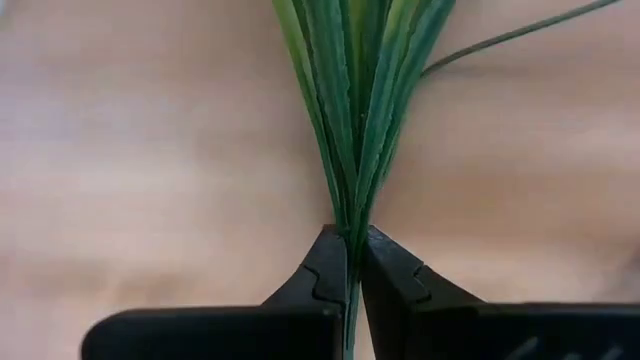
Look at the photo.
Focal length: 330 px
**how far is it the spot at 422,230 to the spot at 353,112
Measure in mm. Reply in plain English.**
53 mm

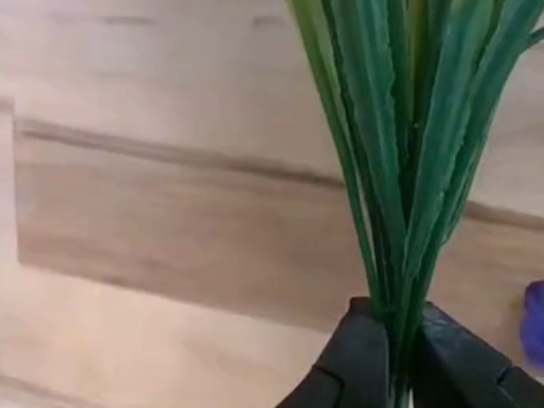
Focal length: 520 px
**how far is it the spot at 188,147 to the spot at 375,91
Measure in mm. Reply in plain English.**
52 mm

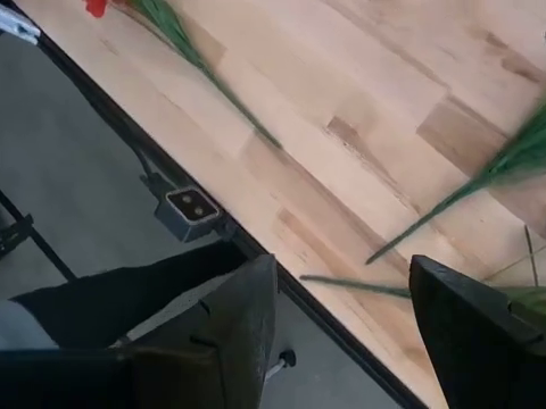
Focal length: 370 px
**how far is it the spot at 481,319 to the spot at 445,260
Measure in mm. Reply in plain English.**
251 mm

